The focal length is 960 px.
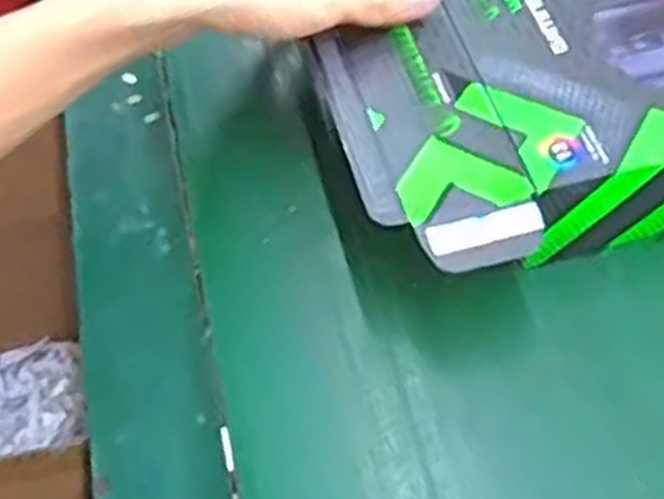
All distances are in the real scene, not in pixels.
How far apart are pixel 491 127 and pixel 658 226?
0.09m

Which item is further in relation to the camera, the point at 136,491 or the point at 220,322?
the point at 220,322

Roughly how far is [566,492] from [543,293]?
85 millimetres

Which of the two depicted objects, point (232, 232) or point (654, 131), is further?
point (232, 232)

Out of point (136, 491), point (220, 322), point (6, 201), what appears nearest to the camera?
point (136, 491)

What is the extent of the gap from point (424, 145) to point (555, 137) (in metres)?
0.06

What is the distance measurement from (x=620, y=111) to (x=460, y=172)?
0.07 metres

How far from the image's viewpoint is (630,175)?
38.3 centimetres

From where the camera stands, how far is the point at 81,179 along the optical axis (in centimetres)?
45.7

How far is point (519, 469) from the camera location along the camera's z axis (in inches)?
14.62

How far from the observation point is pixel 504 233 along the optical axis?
37.3 centimetres

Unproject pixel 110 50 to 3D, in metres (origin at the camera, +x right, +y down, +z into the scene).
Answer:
(-0.088, -0.079, 0.383)

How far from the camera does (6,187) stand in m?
1.11

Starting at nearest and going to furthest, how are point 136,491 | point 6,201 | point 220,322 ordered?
point 136,491, point 220,322, point 6,201

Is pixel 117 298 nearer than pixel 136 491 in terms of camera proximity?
No

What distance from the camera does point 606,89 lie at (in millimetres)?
405

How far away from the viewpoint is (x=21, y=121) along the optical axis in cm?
38.6

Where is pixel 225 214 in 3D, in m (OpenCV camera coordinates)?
(-0.049, -0.017, 0.449)

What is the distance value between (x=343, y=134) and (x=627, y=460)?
0.17m

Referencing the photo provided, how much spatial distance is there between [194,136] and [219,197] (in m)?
0.04

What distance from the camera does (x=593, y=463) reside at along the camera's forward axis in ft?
1.22

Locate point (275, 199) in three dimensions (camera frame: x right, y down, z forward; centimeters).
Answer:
(-2.6, -2.4, 45.2)

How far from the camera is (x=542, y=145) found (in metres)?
0.39
